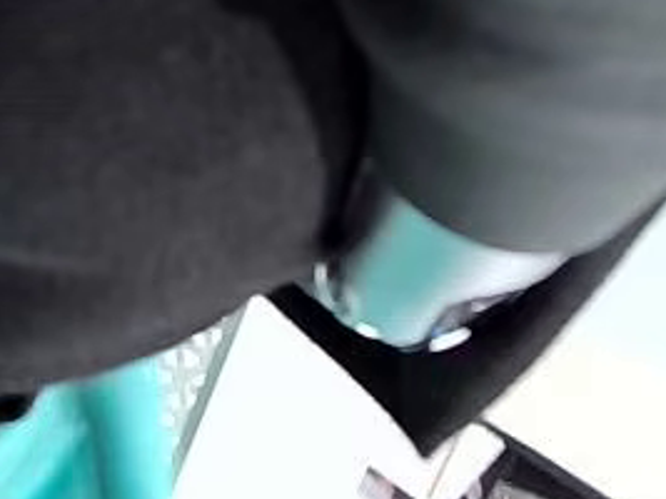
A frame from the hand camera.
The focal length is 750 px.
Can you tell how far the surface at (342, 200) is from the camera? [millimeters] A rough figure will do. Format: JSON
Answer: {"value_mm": 99}
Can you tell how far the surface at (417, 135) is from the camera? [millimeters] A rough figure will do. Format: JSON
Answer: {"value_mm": 88}
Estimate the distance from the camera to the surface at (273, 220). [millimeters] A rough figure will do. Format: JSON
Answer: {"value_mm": 98}
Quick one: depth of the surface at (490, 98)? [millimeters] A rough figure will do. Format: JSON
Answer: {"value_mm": 79}
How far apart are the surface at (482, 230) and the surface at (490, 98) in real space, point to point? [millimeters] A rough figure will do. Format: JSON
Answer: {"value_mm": 21}
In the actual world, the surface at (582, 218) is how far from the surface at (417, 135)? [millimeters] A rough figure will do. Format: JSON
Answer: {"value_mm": 22}
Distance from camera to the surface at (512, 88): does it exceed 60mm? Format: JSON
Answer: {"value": true}
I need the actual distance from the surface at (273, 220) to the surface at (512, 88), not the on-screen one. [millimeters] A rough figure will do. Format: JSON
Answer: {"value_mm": 34}
